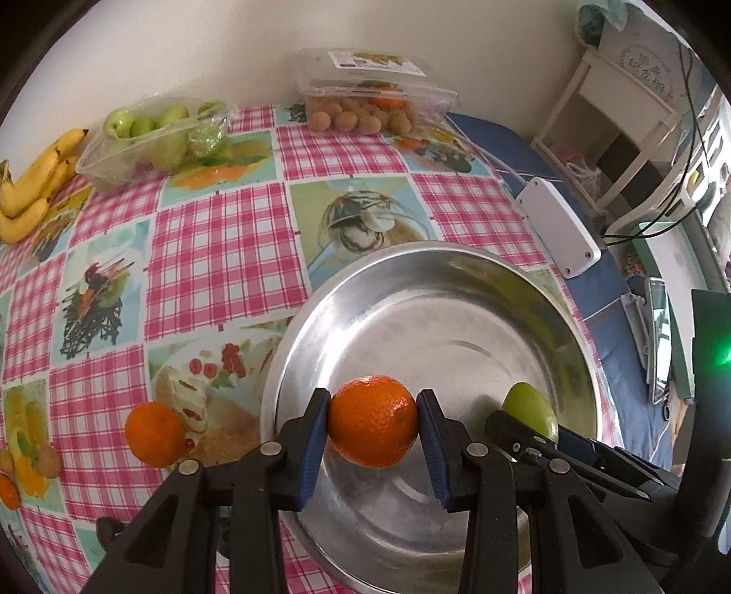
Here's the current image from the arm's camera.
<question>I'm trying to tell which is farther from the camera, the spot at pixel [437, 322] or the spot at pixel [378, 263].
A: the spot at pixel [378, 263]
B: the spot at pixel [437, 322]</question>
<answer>B</answer>
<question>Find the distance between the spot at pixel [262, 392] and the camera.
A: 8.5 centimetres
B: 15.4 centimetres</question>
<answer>B</answer>
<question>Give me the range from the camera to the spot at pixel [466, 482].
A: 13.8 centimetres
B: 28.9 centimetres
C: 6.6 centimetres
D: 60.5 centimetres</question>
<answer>C</answer>
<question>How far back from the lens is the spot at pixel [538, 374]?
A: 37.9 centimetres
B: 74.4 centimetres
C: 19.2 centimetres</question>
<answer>C</answer>
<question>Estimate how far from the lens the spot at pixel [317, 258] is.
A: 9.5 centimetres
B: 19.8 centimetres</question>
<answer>B</answer>
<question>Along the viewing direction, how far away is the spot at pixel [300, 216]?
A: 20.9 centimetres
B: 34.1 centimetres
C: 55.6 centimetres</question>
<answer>A</answer>
